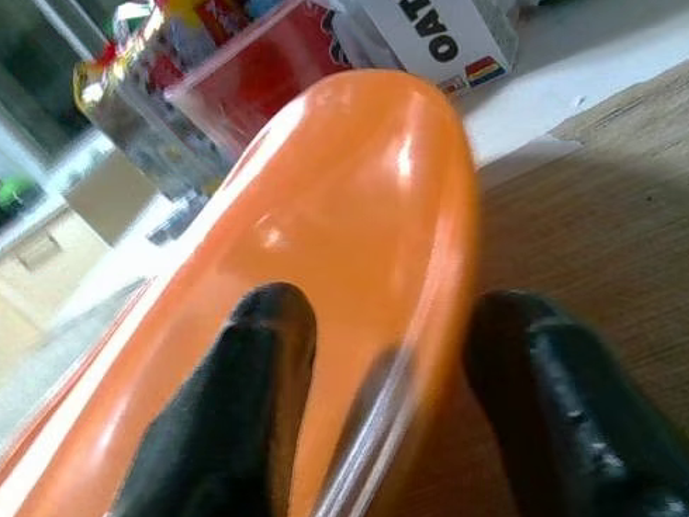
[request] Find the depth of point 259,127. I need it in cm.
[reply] About 32.0 cm.
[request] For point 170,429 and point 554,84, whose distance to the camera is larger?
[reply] Point 554,84.
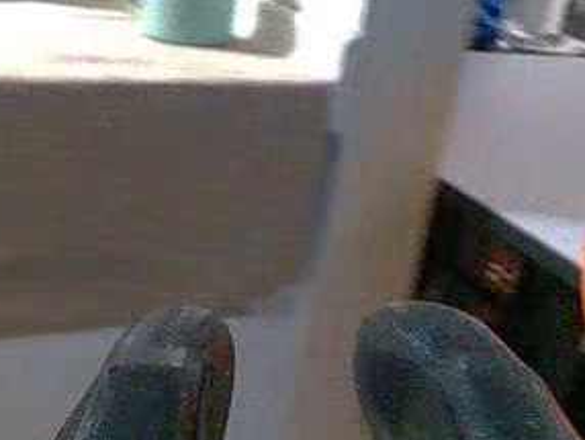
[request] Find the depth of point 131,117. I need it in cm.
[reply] About 55.0 cm.
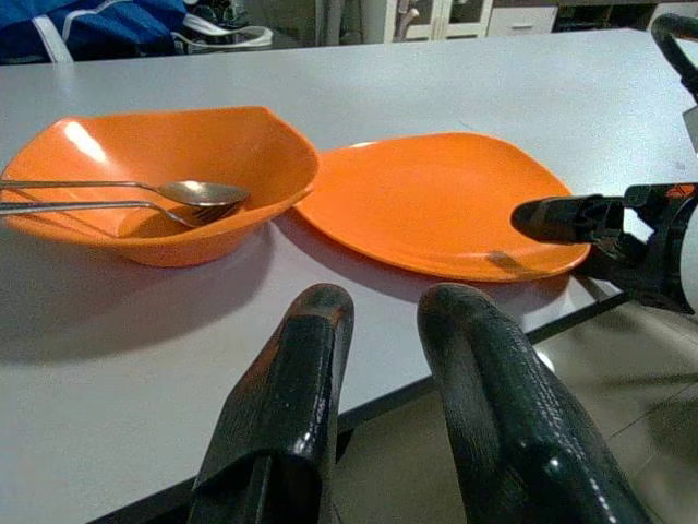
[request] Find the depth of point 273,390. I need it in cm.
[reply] About 6.3 cm.
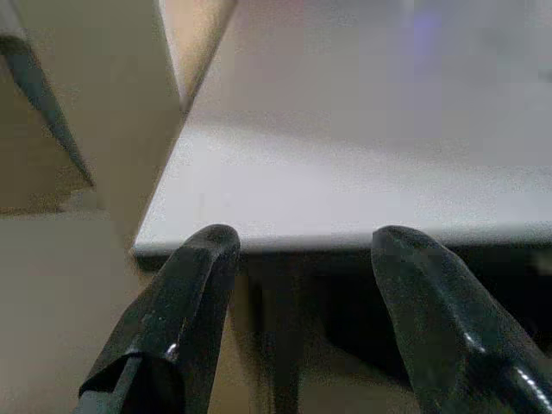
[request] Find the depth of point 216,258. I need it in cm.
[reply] About 7.7 cm.
